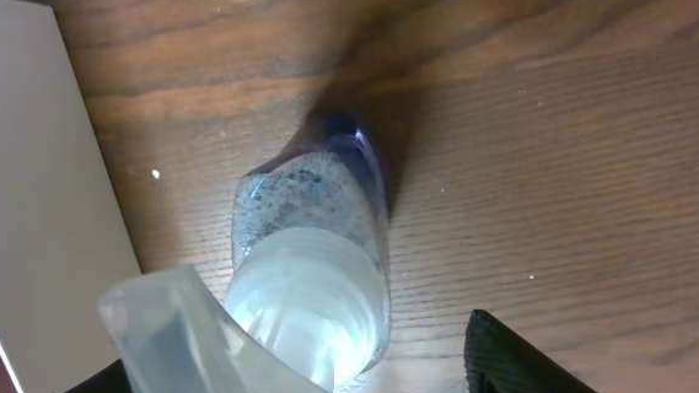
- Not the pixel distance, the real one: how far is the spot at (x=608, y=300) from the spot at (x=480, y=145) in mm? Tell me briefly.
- About 118 millimeters apart.
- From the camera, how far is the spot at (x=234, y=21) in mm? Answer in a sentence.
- Its depth is about 196 millimeters.
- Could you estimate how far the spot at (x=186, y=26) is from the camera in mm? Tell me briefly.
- Depth: 199 millimeters.
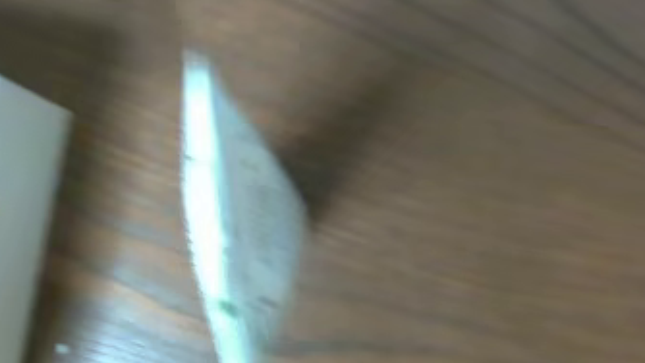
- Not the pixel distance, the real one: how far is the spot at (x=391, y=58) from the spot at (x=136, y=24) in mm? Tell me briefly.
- About 140 millimeters apart.
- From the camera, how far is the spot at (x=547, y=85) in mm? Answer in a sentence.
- Its depth is about 353 millimeters.
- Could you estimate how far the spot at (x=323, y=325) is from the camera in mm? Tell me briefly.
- Depth: 337 millimeters.
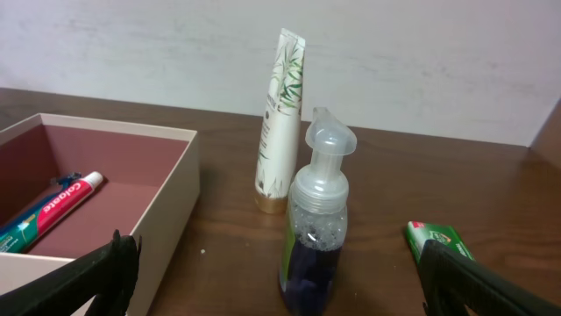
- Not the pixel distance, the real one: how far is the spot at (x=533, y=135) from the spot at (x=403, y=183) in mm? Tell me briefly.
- About 417 millimeters apart.
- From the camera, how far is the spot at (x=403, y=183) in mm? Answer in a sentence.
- Its depth is about 453 millimeters.
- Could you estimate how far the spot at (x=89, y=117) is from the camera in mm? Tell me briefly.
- Depth: 540 millimeters.
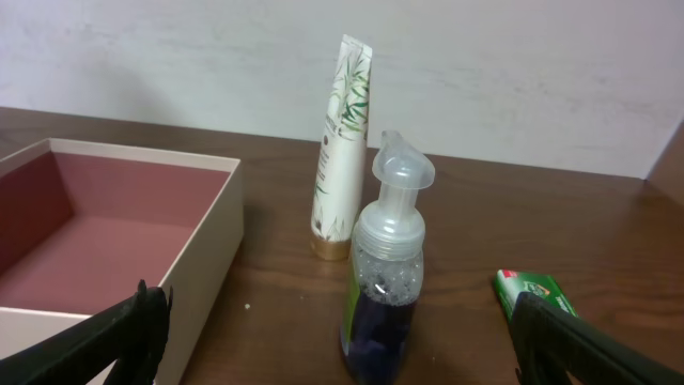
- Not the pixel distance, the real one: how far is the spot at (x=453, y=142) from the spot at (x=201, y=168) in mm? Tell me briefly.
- About 447 millimeters apart.
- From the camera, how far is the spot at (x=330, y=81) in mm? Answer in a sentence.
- Its depth is about 575 millimeters.
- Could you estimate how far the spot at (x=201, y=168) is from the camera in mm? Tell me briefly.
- Depth: 333 millimeters.
